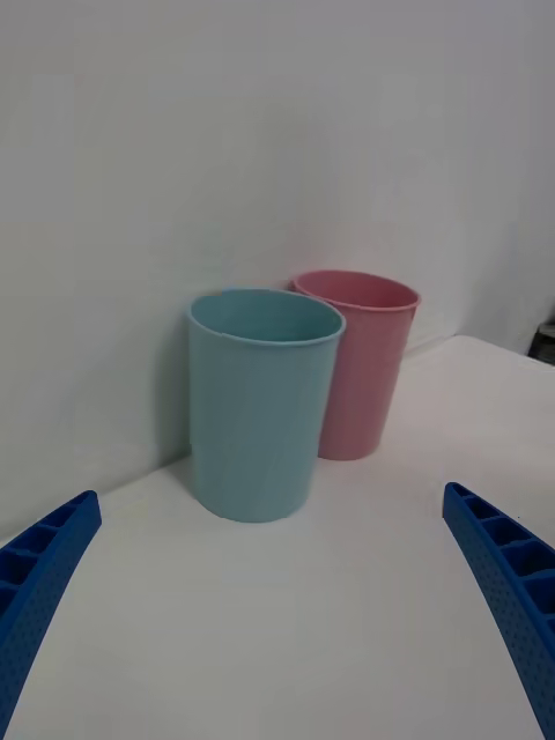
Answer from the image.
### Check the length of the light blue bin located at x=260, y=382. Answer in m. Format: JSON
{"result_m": 0.267}

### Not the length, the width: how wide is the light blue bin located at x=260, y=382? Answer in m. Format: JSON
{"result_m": 0.142}

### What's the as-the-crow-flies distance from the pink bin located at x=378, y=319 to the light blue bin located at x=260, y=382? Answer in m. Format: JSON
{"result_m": 0.190}

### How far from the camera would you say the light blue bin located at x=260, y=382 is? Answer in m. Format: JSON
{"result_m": 0.420}

